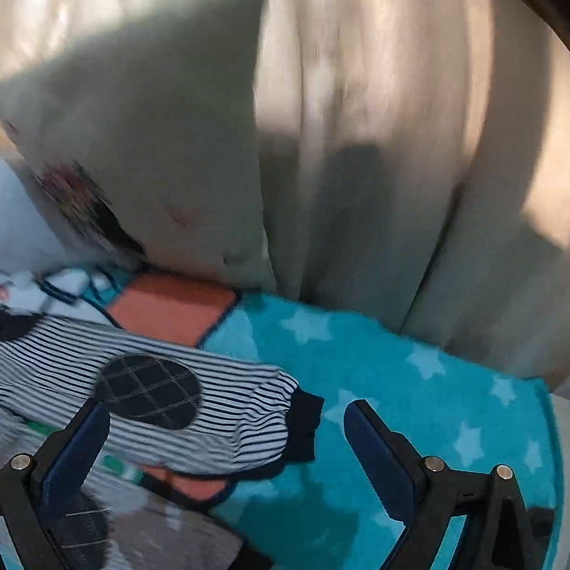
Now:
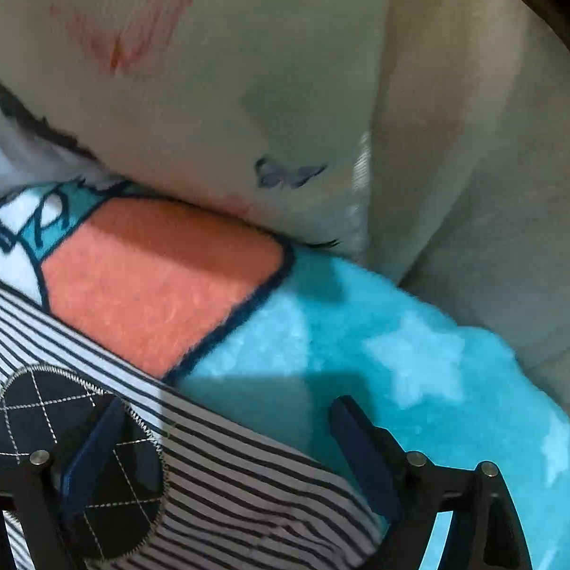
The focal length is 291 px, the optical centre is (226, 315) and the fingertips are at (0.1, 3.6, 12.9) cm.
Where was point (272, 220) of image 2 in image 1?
[230, 280]
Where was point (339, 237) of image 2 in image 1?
[262, 283]
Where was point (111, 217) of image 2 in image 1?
[145, 284]
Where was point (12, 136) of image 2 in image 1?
[66, 227]
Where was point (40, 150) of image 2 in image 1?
[87, 239]
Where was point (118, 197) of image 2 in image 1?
[147, 274]
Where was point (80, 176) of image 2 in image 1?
[113, 260]
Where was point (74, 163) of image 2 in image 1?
[110, 251]
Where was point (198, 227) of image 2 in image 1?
[194, 287]
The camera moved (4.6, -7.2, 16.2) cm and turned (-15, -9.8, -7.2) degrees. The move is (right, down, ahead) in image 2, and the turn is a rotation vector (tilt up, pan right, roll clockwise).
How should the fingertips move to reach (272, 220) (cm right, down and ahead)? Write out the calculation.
In image 1: (230, 280)
Lens distortion: too large to triangulate
Estimated depth ≈ 13.6 cm
Right of the camera ≈ 2.2 cm
Down from the camera ≈ -4.7 cm
Offset = (right, down, depth) - fingertips = (2.2, -4.7, 13.6) - (0.1, 3.6, 12.9) = (2.1, -8.3, 0.7) cm
Between the fingers? no
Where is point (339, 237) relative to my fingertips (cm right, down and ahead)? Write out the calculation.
In image 1: (262, 283)
Lens distortion: too large to triangulate
Estimated depth ≈ 14.4 cm
Right of the camera ≈ 6.1 cm
Down from the camera ≈ -4.2 cm
Offset = (right, down, depth) - fingertips = (6.1, -4.2, 14.4) - (0.1, 3.6, 12.9) = (6.0, -7.8, 1.5) cm
Between the fingers? no
